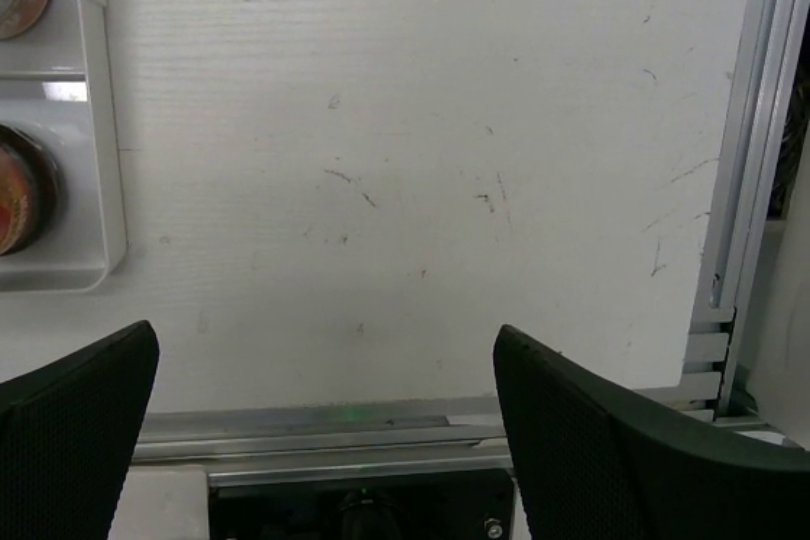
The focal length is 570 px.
fingertip-to-white tray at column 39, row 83 distance: 229 mm
